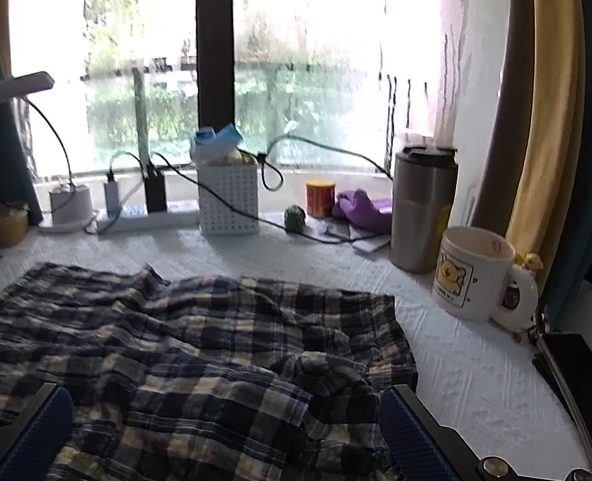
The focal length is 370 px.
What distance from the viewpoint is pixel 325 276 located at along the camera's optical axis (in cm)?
47.2

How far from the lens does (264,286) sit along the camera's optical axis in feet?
1.343

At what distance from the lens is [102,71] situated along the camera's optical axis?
59.9cm

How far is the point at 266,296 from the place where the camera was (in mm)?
375

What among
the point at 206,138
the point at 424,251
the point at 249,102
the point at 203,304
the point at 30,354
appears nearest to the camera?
the point at 30,354

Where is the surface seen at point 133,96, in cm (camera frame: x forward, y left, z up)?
(63.7, 30.4, 29.3)

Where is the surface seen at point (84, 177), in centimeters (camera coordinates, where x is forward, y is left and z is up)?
(65.6, 42.2, 14.0)

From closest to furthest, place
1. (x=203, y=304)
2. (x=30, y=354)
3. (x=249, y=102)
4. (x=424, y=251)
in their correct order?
(x=30, y=354) → (x=203, y=304) → (x=424, y=251) → (x=249, y=102)

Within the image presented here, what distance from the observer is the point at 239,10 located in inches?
23.04

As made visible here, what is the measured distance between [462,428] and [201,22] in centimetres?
69.4

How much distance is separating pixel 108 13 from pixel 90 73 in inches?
5.20

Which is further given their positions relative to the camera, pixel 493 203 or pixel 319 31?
pixel 493 203

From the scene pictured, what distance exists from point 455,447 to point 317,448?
0.460ft

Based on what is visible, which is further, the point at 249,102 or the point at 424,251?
the point at 249,102

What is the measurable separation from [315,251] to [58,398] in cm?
47.0

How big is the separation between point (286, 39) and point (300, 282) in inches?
18.25

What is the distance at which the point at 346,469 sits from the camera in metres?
0.174

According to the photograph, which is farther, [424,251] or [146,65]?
[146,65]

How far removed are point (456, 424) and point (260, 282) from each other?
0.849 ft

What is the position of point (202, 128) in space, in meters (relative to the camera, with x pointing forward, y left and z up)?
(0.646, 0.164, 0.210)

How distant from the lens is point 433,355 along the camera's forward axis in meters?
0.334

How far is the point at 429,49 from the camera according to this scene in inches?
26.37

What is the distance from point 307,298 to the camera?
0.391 meters
